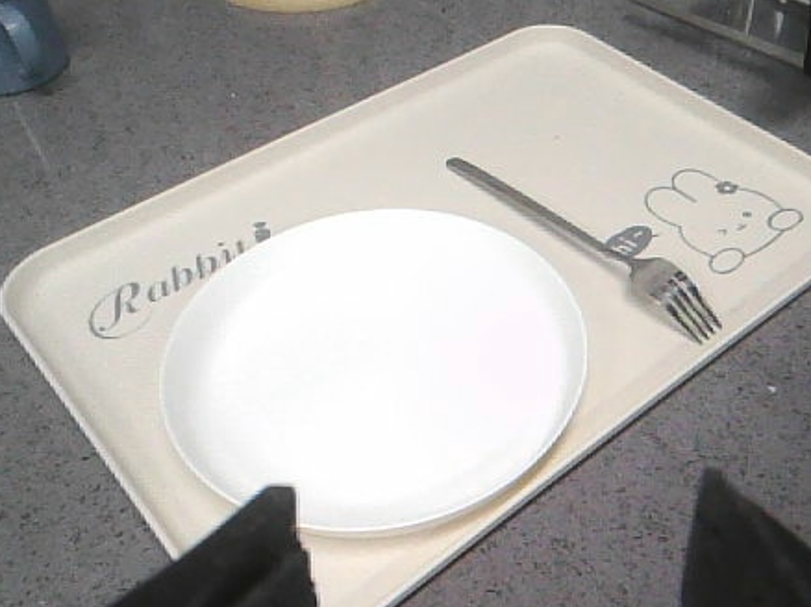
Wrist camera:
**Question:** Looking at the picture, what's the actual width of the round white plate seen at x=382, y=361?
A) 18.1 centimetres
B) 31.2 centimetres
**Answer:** A) 18.1 centimetres

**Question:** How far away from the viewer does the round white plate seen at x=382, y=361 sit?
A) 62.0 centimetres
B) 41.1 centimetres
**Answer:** B) 41.1 centimetres

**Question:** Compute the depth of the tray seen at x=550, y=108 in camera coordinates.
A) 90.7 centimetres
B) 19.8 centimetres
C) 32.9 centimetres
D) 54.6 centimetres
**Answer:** D) 54.6 centimetres

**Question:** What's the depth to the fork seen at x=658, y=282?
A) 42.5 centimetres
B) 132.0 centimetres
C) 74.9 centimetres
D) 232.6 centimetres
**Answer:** A) 42.5 centimetres

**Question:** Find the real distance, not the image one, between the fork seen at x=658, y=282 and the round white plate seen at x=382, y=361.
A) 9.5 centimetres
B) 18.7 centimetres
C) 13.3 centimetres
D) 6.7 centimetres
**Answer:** C) 13.3 centimetres

